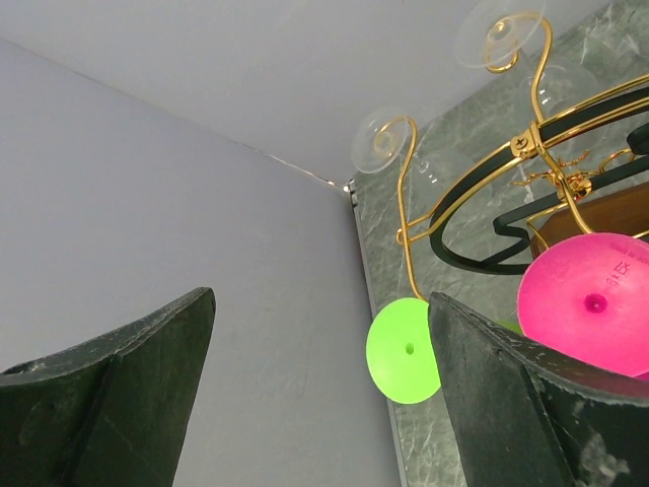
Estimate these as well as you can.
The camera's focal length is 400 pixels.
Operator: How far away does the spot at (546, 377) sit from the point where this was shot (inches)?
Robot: It's 2.8 inches away.
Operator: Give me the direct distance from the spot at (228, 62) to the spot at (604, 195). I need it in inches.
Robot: About 19.1 inches apart.
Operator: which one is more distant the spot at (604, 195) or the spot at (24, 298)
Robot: It's the spot at (604, 195).
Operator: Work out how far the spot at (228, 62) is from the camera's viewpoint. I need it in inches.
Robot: That's 20.1 inches.
